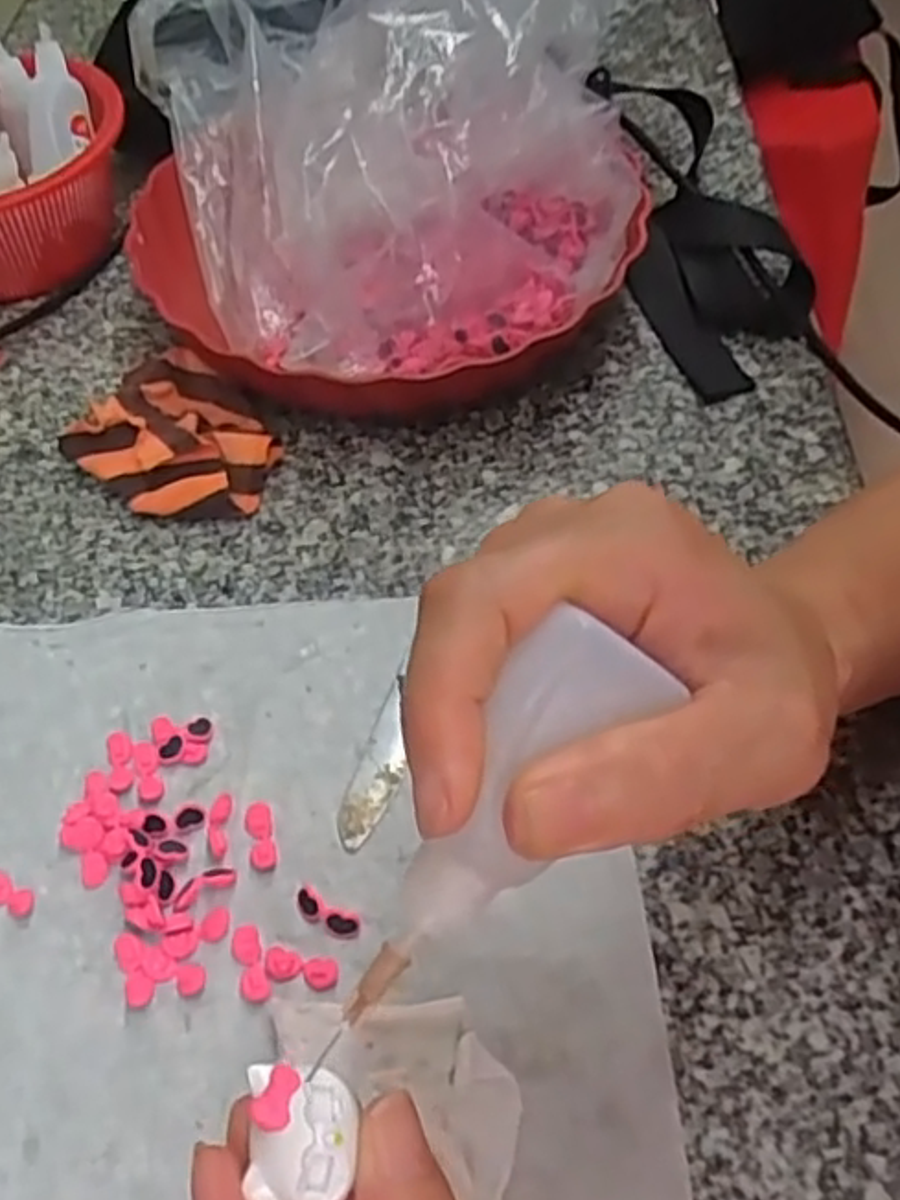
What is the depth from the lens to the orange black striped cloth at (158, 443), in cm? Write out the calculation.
Opposite edges: (119, 384), (252, 516)
Real size across the line of sight ≈ 8.7 cm
Size in the image = √((252 - 119)² + (516 - 384)²) = 187 px
Focal length ≈ 1020 px
Distance = focal length × real size / size in the image = 1020 × 8.7 / 187 = 47.5 cm
